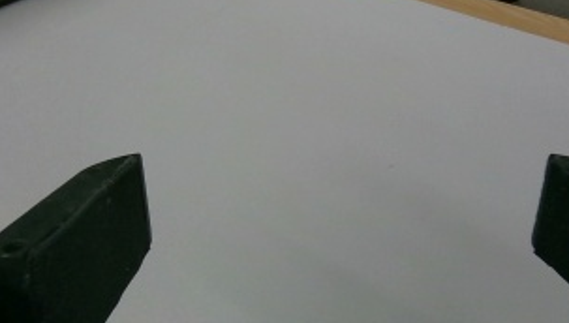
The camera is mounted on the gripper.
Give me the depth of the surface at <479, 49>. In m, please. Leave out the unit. 0.338
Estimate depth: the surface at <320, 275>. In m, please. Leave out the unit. 0.207
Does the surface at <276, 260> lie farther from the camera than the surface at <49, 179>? Nope
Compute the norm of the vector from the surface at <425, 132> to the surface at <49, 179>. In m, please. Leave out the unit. 0.241
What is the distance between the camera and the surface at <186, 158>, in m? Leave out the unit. 0.263
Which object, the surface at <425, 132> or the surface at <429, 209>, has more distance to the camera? surface at <425, 132>
